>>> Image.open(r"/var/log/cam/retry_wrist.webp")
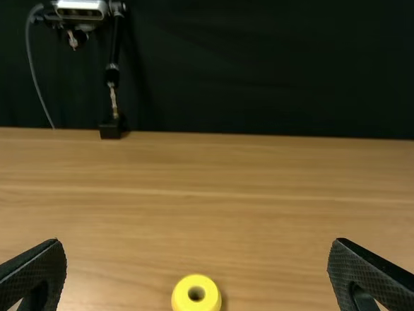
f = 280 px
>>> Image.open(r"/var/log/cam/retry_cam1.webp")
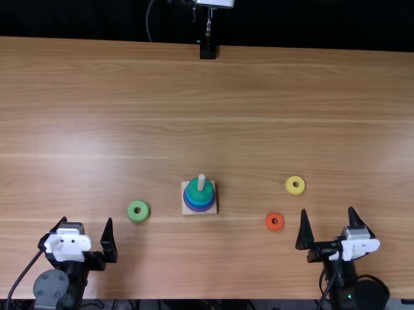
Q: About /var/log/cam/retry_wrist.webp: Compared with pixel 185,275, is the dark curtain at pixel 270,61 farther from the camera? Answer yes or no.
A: Yes
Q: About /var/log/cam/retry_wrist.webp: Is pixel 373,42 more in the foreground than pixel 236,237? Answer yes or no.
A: No
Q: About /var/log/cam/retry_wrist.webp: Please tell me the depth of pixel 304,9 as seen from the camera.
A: About 23.3 in
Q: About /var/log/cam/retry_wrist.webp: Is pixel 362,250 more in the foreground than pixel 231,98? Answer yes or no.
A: Yes
